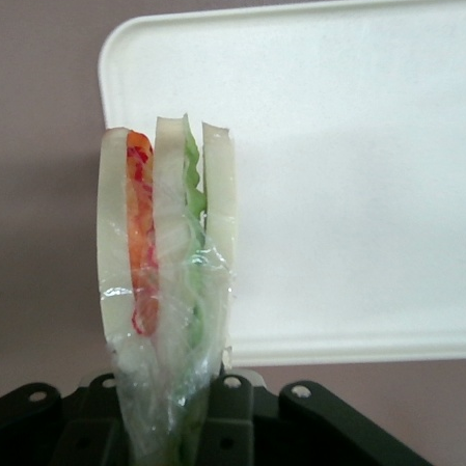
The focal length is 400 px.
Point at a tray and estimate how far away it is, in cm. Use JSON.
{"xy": [360, 175], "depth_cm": 29.2}
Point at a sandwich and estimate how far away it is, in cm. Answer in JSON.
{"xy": [169, 269], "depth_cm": 13.7}
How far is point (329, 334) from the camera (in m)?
0.33
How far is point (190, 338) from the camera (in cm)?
12.9
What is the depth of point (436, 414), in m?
0.36
